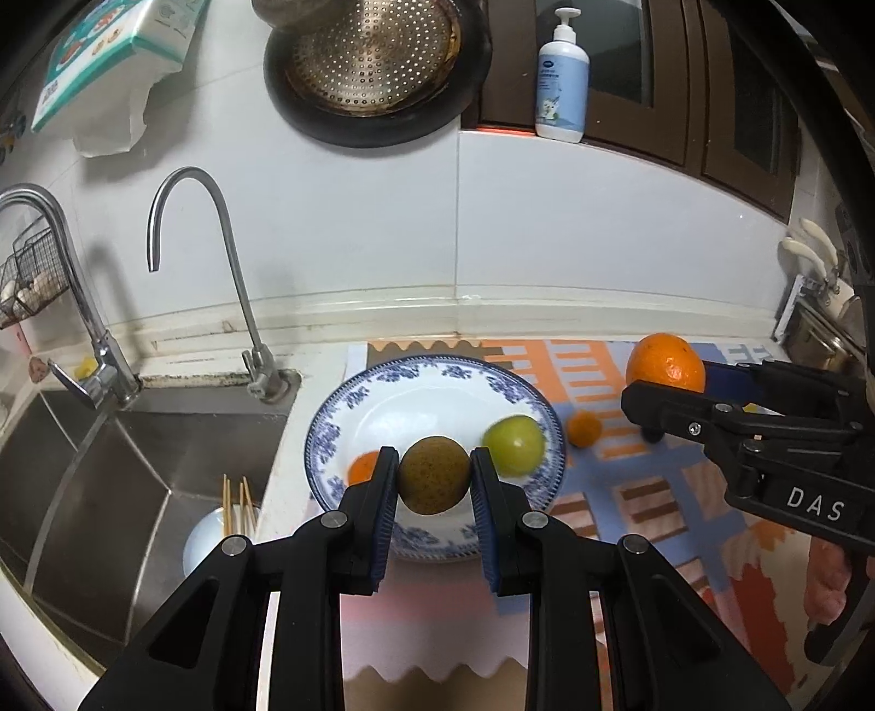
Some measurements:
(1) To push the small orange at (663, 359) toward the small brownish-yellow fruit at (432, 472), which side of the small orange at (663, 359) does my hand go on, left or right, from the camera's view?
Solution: Right
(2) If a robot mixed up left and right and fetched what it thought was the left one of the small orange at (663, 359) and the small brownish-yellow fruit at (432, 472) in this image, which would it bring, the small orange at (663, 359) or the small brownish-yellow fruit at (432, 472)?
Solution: The small orange
